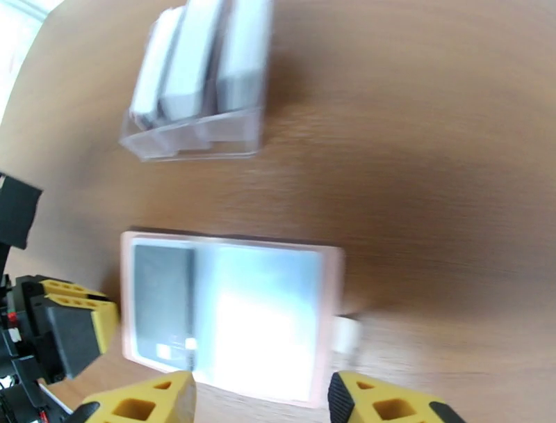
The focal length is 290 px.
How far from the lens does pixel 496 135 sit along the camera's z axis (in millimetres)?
142

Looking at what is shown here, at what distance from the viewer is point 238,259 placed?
185mm

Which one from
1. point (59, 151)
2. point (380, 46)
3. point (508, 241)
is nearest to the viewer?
point (508, 241)

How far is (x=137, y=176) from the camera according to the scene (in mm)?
212

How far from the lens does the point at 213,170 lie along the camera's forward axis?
19.3cm

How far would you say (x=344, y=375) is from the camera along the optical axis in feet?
0.269

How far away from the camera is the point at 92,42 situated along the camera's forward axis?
25.0cm

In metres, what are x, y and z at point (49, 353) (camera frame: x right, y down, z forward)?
(-0.147, 0.080, 0.132)

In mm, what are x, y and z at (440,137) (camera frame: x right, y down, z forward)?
(105, -59, 154)

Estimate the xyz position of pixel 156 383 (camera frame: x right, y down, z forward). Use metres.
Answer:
(-0.035, 0.046, 0.074)

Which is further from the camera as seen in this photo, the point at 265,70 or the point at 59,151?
the point at 59,151

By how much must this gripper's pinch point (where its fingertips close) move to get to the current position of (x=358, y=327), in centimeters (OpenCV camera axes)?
(4.9, 1.0, 7.6)

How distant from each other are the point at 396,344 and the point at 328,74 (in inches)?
7.06

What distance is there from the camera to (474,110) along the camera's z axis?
0.146 m

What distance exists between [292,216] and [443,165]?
10.1cm

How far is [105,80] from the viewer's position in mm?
233

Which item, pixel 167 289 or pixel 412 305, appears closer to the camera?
pixel 412 305

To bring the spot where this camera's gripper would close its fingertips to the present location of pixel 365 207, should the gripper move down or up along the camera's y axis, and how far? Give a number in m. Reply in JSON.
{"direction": "up", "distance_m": 0.062}

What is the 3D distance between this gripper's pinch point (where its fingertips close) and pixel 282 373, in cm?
9.8

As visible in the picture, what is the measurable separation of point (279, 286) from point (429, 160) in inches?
4.80

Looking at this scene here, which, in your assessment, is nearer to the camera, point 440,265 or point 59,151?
point 440,265

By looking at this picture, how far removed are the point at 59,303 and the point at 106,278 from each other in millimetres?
73

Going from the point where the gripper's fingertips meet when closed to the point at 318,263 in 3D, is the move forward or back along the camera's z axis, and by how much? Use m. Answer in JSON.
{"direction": "forward", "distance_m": 0.083}

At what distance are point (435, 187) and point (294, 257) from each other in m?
0.098

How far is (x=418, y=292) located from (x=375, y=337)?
3.8 centimetres

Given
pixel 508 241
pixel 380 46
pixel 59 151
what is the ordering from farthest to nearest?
1. pixel 59 151
2. pixel 380 46
3. pixel 508 241

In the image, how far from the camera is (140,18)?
22.7 cm
